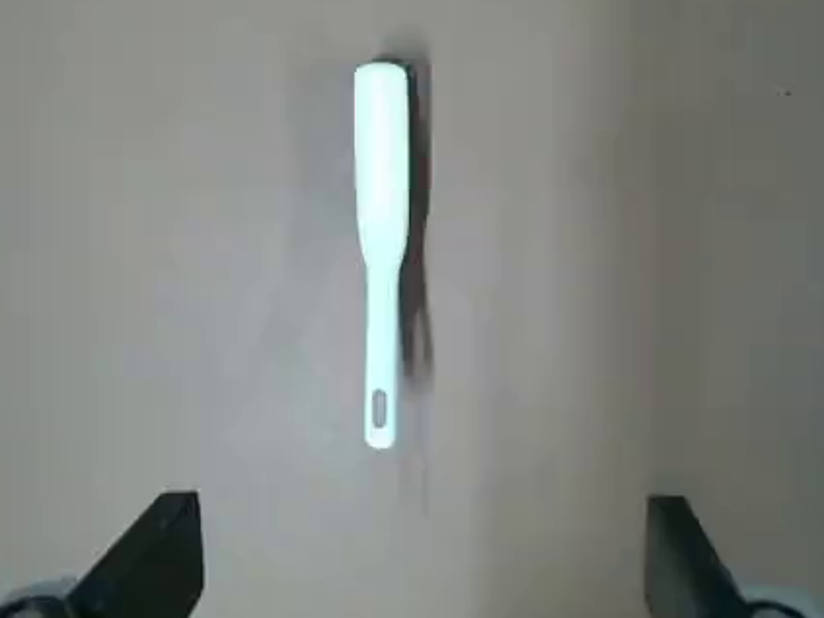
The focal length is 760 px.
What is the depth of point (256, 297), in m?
0.614
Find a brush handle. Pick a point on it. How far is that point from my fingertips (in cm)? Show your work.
Where the fingertips would meet: pixel (428, 507), depth ≈ 15.6 cm
Brush handle: pixel (380, 279), depth ≈ 56.0 cm
Forward = object depth - fingertip depth = 56.0 - 15.6 = 40.4 cm
Right of the fingertips ≈ -5.7 cm
Down from the fingertips ≈ -3.8 cm
Total distance = √(forward² + right² + down²) = √(40.4² + (-5.7)² + (-3.8)²) = 41.0 cm
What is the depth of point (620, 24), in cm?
57.8
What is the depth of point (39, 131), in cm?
60.2
